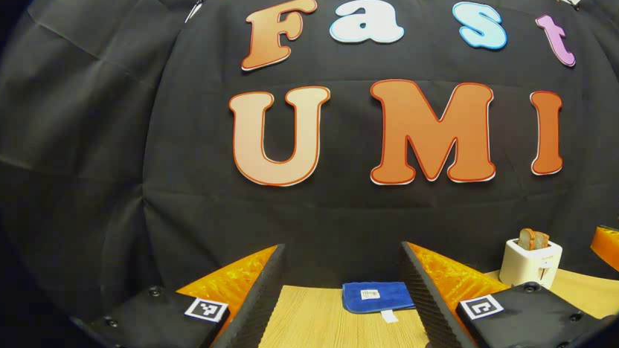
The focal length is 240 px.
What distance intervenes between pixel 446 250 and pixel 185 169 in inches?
33.15

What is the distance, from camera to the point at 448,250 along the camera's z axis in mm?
551

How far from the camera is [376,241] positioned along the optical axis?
63.0 cm

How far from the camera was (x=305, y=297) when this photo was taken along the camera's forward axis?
0.655 m

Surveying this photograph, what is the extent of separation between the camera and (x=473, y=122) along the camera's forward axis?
512 millimetres

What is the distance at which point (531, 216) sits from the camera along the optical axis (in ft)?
1.540

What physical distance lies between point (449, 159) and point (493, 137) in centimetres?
15.3

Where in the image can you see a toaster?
(530, 262)

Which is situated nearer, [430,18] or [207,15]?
[430,18]

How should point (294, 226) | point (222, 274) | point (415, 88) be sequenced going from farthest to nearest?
point (294, 226)
point (415, 88)
point (222, 274)

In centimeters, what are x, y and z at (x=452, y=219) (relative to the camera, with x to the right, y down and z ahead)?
(36.9, 14.9, 53.7)

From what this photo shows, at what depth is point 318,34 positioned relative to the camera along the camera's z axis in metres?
0.671

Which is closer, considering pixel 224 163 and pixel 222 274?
pixel 222 274

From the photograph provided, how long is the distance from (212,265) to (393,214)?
648 mm

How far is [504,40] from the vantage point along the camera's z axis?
0.482m

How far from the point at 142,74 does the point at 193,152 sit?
1.303 feet

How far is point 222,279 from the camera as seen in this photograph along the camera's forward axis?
0.341 feet

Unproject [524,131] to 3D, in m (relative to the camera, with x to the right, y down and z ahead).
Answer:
(0.611, -0.117, 0.463)
